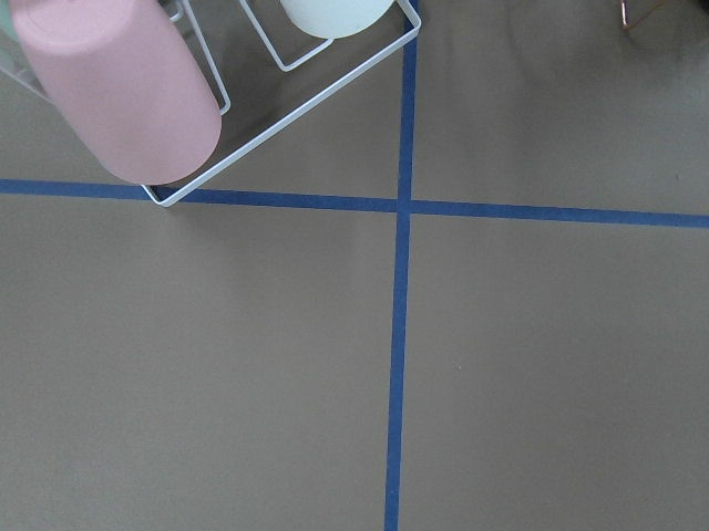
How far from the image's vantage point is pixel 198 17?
0.366m

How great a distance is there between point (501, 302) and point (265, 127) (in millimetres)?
211

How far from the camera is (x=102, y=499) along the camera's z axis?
356 millimetres

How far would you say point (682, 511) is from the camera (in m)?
0.377

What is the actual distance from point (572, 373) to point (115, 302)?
330mm

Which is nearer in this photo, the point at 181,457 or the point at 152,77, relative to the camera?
the point at 152,77

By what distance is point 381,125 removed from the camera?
1.220ft

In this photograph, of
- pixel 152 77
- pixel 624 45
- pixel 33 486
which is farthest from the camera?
pixel 624 45

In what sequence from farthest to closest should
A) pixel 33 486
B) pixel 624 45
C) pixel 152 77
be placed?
pixel 624 45 > pixel 33 486 > pixel 152 77

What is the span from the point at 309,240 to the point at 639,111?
0.263 m

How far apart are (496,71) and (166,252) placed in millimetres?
272

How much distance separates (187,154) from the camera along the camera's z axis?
287 mm

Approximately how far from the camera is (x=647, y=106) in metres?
0.382

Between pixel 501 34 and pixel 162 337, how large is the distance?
328mm

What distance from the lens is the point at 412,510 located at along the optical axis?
1.204 ft

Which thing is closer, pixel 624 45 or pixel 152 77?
pixel 152 77

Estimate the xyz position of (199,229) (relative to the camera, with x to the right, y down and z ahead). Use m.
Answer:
(-0.109, -0.028, 0.364)

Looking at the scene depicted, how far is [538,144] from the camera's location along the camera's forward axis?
0.377 m

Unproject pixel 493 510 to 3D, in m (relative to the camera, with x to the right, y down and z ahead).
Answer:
(0.099, 0.174, 0.370)

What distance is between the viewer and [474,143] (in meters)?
0.375

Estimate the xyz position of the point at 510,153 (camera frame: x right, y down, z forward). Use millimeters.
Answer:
(113, -84, 376)

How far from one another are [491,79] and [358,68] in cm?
9.8

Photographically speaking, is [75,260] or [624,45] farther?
[624,45]
